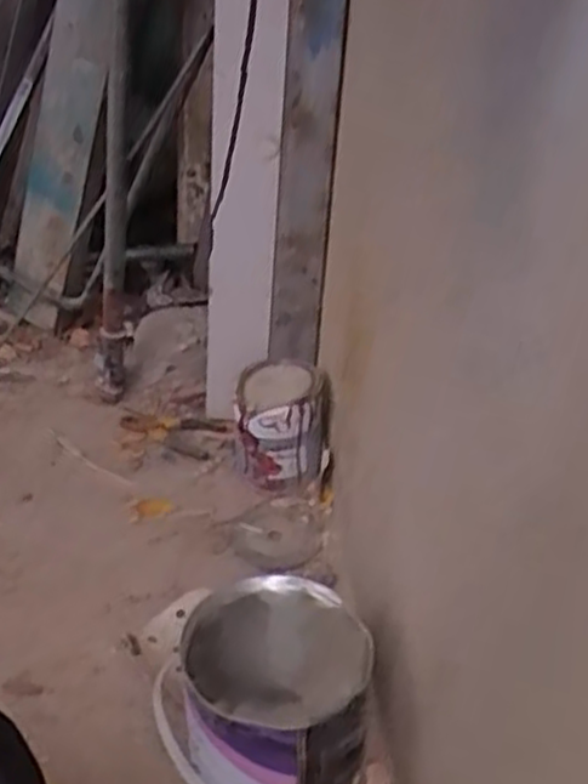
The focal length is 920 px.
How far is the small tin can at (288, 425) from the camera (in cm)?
113.7
